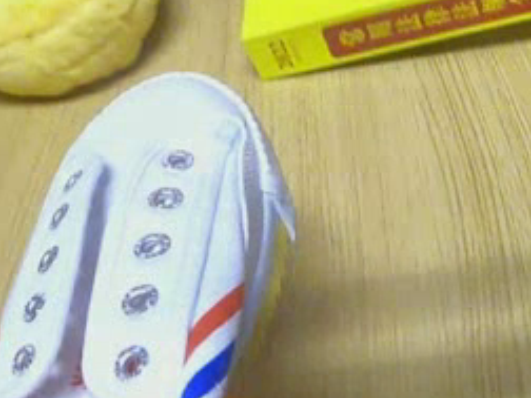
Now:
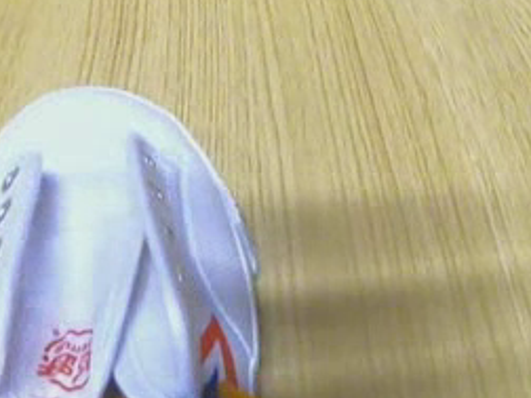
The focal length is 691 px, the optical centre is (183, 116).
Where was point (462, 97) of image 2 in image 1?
out of view
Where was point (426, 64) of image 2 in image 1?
out of view
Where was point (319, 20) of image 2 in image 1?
out of view
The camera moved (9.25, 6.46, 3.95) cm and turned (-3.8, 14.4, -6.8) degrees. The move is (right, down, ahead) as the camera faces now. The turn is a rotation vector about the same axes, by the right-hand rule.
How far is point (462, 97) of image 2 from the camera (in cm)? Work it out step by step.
Same point in image 1: out of view, so can't triangulate
Depth ≈ 28.5 cm
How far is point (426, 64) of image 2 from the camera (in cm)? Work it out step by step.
Same point in image 1: out of view, so can't triangulate
Depth ≈ 30.2 cm
